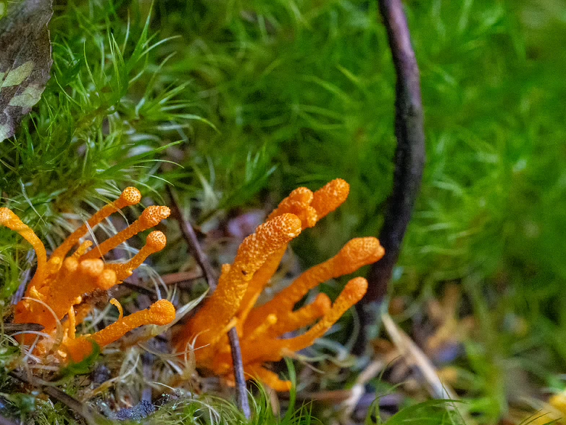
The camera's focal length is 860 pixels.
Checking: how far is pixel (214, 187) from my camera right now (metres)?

About 0.143 m

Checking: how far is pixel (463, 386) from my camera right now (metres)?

About 0.162 m

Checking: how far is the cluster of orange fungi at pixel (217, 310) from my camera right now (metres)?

About 0.119 m

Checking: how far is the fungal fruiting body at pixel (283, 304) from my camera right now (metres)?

About 0.128 m

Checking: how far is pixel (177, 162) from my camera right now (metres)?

About 0.141 m

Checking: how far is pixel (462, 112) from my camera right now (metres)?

About 0.160 m

